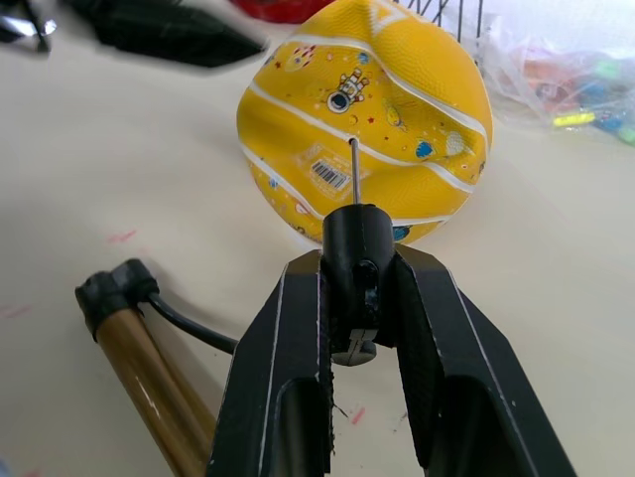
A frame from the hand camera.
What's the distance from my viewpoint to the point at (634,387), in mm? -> approximately 236 millimeters
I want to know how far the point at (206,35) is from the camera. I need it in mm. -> approximately 168 millimeters
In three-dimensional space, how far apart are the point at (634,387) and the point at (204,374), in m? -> approximately 0.26 meters
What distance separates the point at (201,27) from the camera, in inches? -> approximately 7 inches
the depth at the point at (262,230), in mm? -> approximately 321 millimeters
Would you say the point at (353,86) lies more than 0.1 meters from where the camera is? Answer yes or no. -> yes
